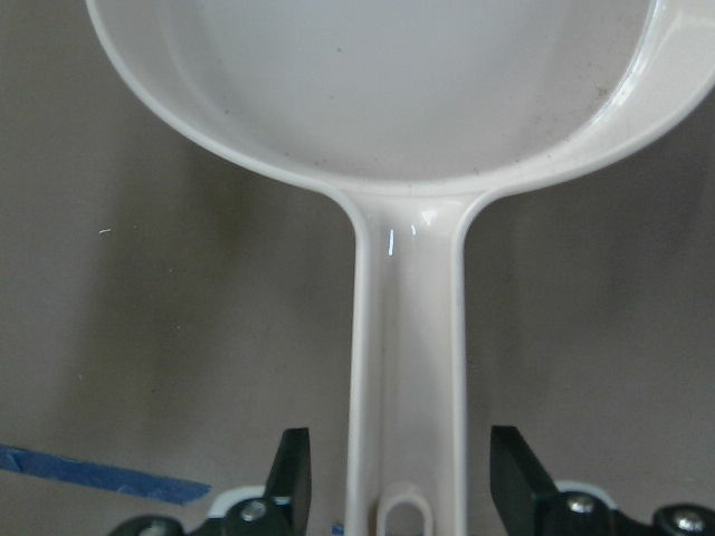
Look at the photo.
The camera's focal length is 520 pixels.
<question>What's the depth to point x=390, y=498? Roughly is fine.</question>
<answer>129mm</answer>
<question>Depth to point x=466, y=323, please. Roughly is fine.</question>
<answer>208mm</answer>
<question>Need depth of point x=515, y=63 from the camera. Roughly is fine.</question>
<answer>206mm</answer>
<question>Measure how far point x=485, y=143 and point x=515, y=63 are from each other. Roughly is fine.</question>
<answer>35mm</answer>
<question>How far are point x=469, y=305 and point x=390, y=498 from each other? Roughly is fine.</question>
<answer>97mm</answer>
